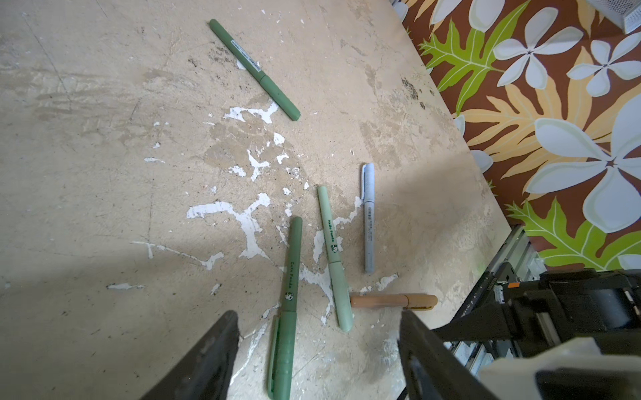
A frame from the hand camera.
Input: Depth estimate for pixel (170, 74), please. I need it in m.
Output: 0.211 m
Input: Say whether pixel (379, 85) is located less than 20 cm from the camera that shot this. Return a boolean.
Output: false
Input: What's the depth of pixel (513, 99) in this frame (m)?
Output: 0.545 m
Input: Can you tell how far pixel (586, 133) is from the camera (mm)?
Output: 468 mm
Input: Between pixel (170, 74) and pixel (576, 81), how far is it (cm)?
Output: 72.8 cm
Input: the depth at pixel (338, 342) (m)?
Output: 0.210 m
